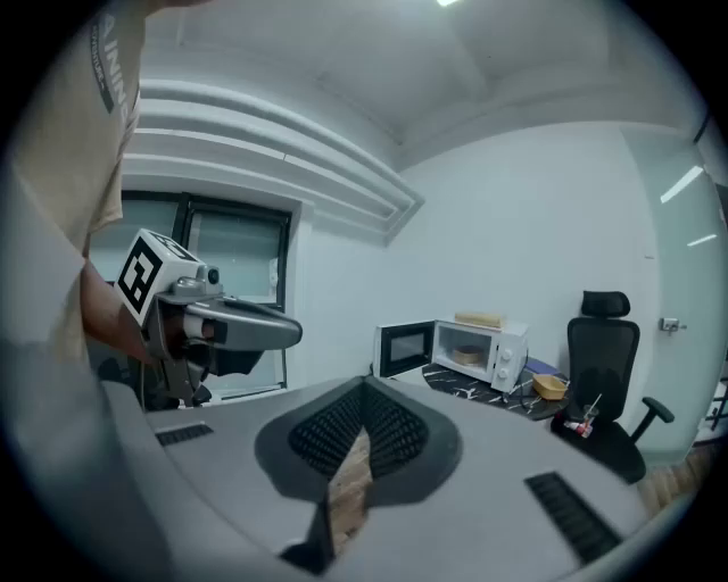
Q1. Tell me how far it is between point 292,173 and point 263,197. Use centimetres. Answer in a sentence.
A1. The segment joining point 292,173 and point 263,197 has a length of 29.3 cm.

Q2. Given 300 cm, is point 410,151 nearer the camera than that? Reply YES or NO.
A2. YES

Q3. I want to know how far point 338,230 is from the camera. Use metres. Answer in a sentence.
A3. From the viewpoint of this photo, point 338,230 is 1.519 m away.

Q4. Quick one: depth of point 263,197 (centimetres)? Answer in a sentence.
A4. Point 263,197 has a depth from the camera of 109.6 cm.

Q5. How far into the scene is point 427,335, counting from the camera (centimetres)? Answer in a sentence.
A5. The range from the camera to point 427,335 is 83.2 cm.

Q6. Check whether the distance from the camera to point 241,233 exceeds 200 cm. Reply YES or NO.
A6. NO

